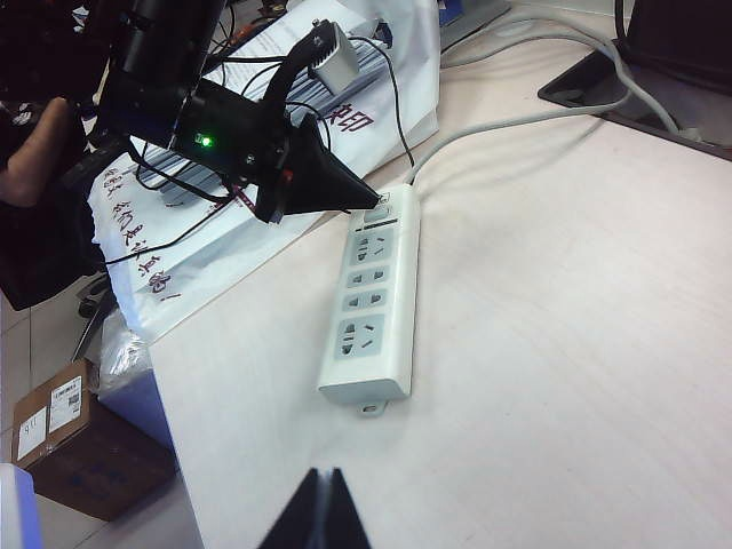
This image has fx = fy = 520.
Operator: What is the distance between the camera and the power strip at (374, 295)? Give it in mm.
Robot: 374 millimeters
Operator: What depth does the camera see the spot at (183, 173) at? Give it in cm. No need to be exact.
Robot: 56 centimeters
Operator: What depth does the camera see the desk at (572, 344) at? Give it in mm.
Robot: 329 millimeters
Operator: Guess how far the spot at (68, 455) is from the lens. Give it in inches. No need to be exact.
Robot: 45 inches
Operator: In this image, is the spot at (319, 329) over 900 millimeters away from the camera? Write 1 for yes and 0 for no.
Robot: 0
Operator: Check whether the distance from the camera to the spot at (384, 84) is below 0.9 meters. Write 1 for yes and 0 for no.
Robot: 1
